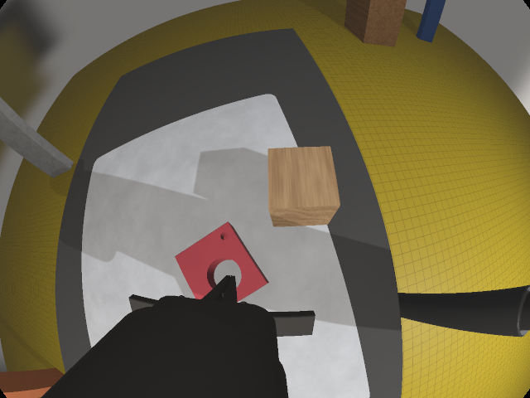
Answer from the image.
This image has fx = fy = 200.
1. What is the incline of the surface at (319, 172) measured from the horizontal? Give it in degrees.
0°
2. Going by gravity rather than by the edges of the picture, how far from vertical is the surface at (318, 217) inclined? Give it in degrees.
0°
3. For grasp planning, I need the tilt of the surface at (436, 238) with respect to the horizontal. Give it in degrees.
0°
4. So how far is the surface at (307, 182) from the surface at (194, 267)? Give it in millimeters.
135 millimeters
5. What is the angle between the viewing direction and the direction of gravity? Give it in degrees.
24°
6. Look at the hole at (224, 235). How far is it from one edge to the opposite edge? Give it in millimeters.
8 millimeters
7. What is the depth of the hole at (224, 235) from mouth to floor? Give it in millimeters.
11 millimeters
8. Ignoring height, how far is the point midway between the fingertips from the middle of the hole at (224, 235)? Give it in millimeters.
44 millimeters
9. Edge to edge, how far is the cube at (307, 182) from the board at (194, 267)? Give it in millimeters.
36 millimeters
